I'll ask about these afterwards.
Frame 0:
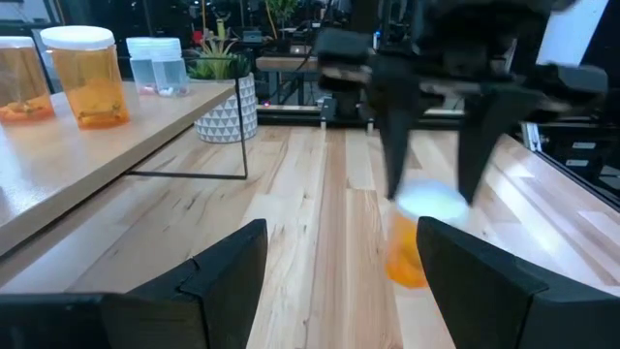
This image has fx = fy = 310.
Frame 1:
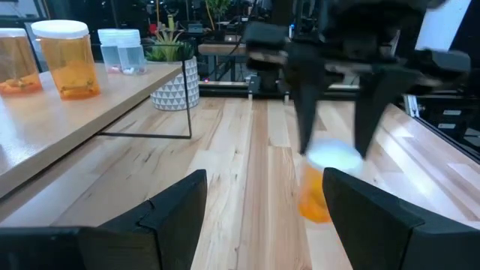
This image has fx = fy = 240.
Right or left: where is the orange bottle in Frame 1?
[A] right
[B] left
A
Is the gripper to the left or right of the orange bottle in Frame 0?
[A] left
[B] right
A
